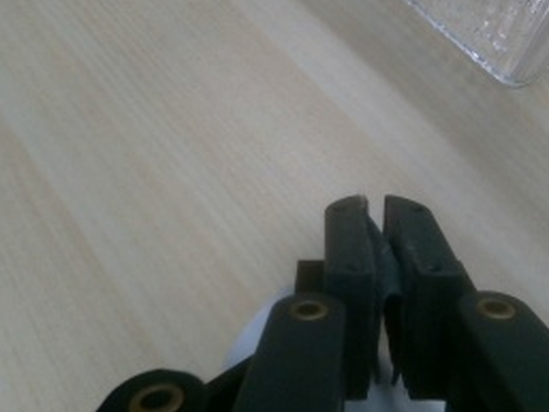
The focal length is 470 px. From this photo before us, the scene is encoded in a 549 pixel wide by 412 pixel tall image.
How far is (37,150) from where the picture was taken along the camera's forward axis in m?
0.146

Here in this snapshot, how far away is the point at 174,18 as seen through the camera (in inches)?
6.31

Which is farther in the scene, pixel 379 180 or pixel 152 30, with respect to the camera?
pixel 152 30

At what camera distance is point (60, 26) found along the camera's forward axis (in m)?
0.163

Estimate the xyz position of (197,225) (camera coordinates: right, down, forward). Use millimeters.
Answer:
(-21, 5, 131)

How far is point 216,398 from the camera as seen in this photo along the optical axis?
63 millimetres

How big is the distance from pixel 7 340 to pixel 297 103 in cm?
10.1

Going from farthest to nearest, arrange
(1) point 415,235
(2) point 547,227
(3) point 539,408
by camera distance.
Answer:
(2) point 547,227, (1) point 415,235, (3) point 539,408

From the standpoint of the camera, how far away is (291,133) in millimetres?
139

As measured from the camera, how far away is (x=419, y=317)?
7.4 centimetres

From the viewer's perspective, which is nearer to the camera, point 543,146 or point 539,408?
point 539,408

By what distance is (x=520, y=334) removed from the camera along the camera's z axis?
0.062m

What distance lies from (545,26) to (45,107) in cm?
14.6

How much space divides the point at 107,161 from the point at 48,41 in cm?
5.2

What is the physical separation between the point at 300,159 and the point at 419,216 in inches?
2.07

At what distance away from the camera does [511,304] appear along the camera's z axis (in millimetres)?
68

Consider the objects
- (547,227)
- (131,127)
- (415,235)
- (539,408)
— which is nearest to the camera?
(539,408)

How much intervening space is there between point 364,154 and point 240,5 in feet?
0.231

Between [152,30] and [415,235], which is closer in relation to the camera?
[415,235]

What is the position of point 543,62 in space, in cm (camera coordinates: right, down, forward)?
(7.9, -4.2, 12.8)

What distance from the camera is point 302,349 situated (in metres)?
0.063

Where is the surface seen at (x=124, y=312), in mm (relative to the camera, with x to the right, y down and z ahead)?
(-38, 28, 125)
